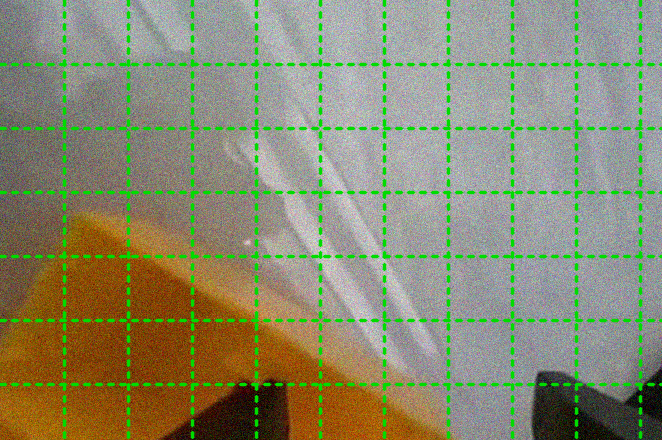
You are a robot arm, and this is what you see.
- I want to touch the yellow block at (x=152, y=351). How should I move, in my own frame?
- Left: 0.040 m, then up: 0.013 m, then back: 0.007 m
